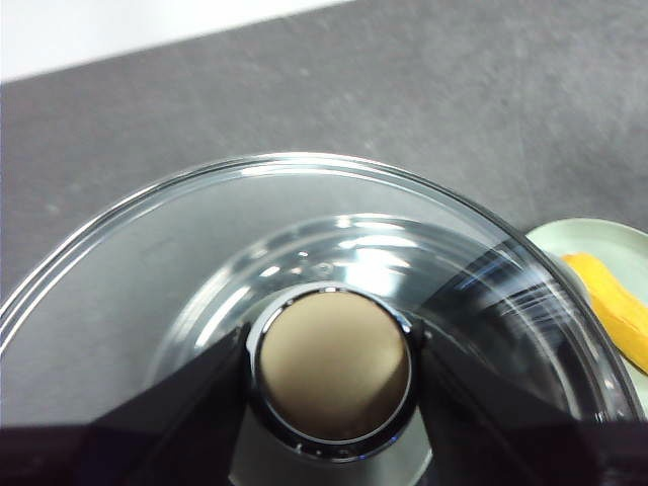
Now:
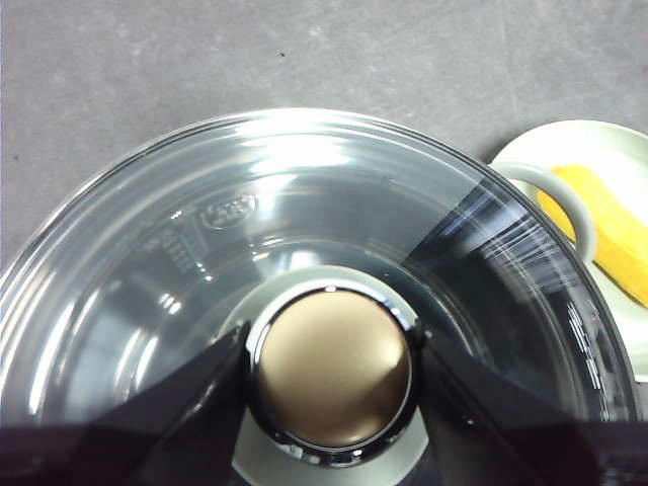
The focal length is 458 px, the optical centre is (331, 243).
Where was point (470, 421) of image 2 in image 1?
on the gripper
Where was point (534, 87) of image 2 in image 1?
[548, 191]
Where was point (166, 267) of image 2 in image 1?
hidden
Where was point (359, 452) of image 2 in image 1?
moved
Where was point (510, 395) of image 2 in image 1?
on the gripper
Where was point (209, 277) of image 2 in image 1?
hidden
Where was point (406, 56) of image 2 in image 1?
[441, 164]
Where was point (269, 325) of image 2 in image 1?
moved
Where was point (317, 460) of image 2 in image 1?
moved
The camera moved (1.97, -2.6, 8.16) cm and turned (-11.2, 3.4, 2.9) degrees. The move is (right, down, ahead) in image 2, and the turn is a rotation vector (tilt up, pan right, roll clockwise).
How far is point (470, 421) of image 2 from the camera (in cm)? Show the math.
Same point in image 1: it moves with the camera, so can't triangulate
Depth ≈ 9.3 cm
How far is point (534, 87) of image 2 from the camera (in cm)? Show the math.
Same point in image 1: (548, 191)
Lens distortion: small
With the camera's turn undone = (548, 191) rotated by (11.2, -3.4, -2.9) degrees = (519, 89)
Parallax in x = 519 - 534 = -15 px
Pixels from centre = 519 - 331 = 188 px
Depth = (focal length * move right - pixels from centre * move ahead) / parallax = (458 * 1.97 - 188 * 8.16) / (-15) = (902.26 - 1534.08) / (-15) = -631.82 / (-15) = 42.1 cm
